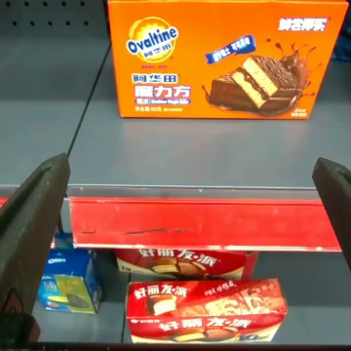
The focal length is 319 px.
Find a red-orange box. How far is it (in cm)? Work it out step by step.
Pixel: (207, 307)
Edges: (126, 313), (286, 309)
Size in pixels = √((286 - 126)² + (313 - 309)²) = 160 px
True size ≈ 23.6 cm
Distance = focal length · true size / size in pixels = 319 · 23.6 / 160 = 47.1 cm
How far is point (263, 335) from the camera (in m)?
0.514
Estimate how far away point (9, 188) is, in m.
0.238
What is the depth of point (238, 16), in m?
0.232
